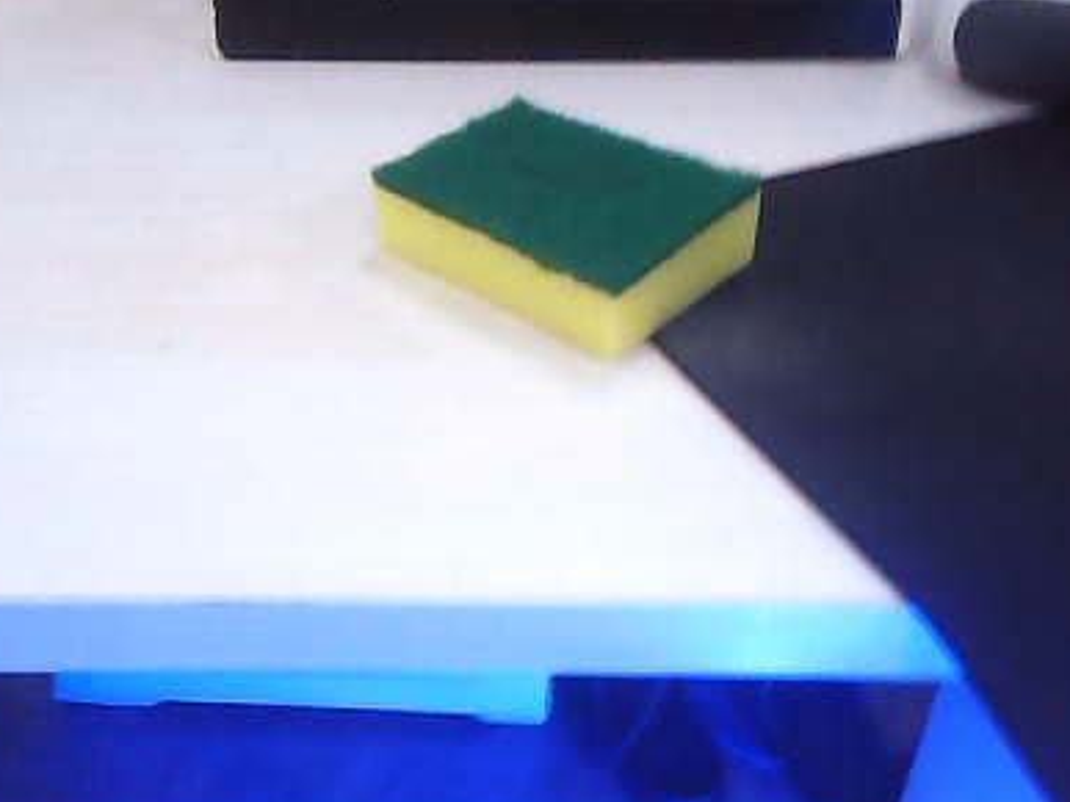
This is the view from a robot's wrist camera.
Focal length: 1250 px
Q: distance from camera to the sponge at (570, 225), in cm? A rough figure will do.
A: The camera is 37 centimetres from the sponge at (570, 225).
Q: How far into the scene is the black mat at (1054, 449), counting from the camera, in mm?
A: Roughly 322 millimetres from the viewpoint.
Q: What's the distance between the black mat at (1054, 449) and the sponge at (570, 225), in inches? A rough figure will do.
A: Looks like 6 inches.
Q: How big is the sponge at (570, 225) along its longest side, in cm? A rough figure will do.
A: Somewhere around 11 centimetres.
